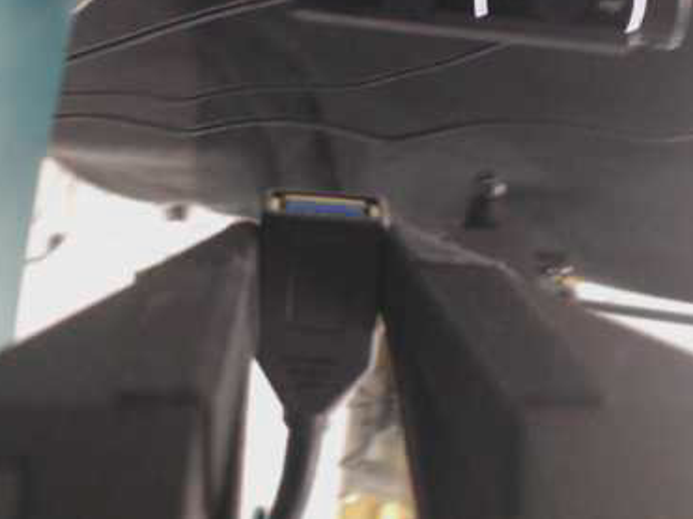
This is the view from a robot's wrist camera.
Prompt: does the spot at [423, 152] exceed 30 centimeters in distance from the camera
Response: Yes.

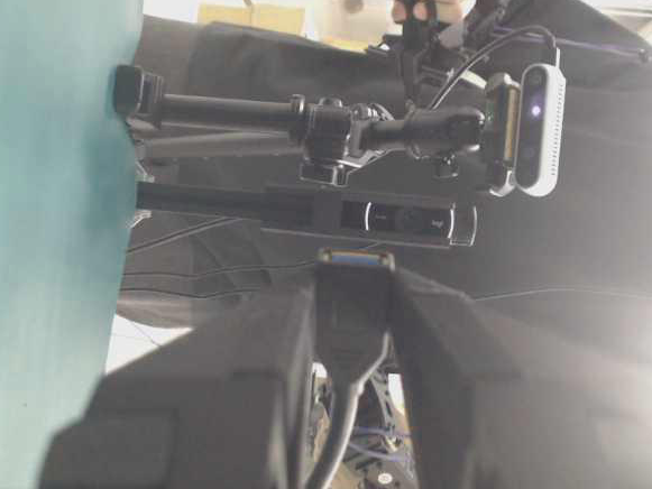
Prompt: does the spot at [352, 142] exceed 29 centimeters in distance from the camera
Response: Yes.

